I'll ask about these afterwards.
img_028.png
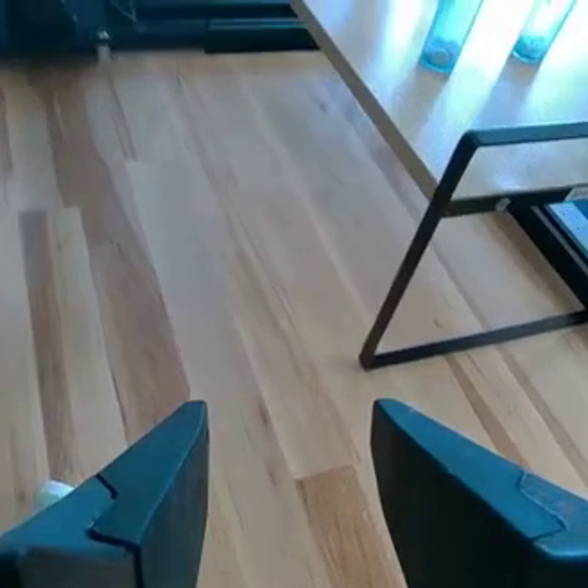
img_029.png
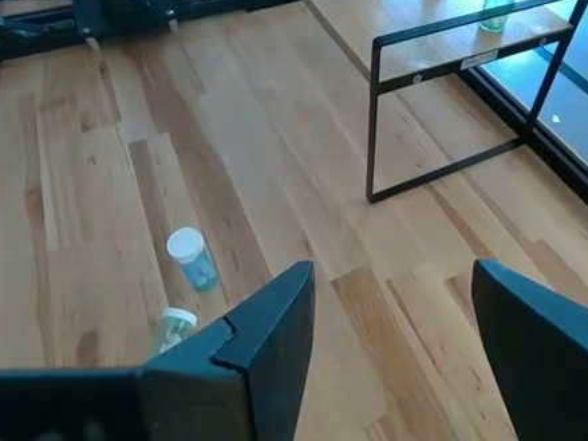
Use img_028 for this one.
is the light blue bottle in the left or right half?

right

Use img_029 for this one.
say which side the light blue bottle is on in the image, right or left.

left

